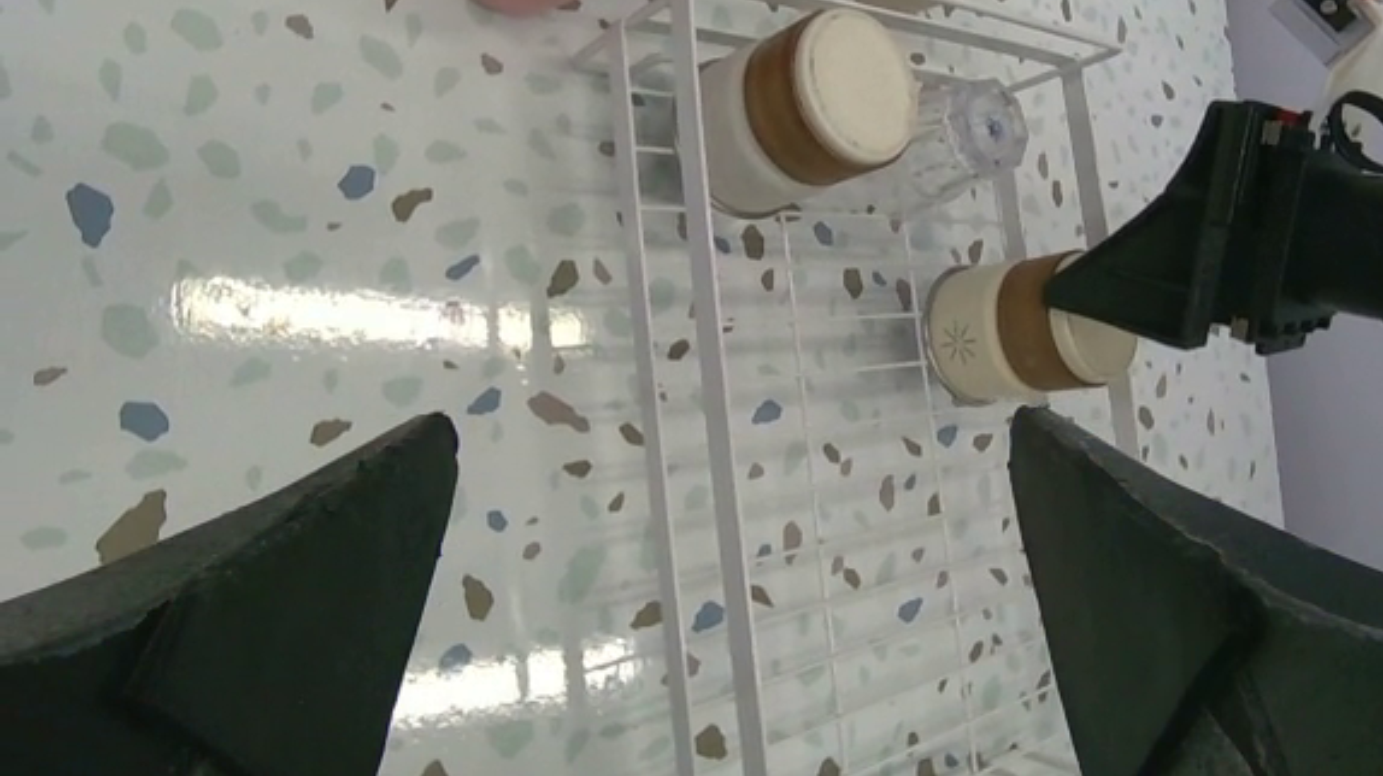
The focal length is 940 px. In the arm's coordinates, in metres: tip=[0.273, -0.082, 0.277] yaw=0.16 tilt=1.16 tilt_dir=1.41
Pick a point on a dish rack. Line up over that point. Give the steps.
Dish rack: at (858, 656)
Where the gripper would land: (339, 449)
Gap right in the picture ≈ 0.267 m
Gap up in the picture ≈ -0.103 m
Picture right, in the arm's axes = (cos(yaw), sin(yaw)) = (cos(0.16), sin(0.16)) = (0.987, 0.159)
Picture up, in the arm's axes = (-sin(yaw), cos(yaw)) = (-0.159, 0.987)
Move = gap right * picture right + gap up * picture up = 0.267 * (0.987, 0.159) + (-0.103) * (-0.159, 0.987) = (0.280, -0.059) m
New position = tip + move = (0.273, -0.082) + (0.280, -0.059) = (0.553, -0.141) m
Length of the move = sqrt(0.280^2 + (-0.059)^2) = 0.286 m
Lined up already (within 0.02 m)? 0.286 >= 0.02, so no
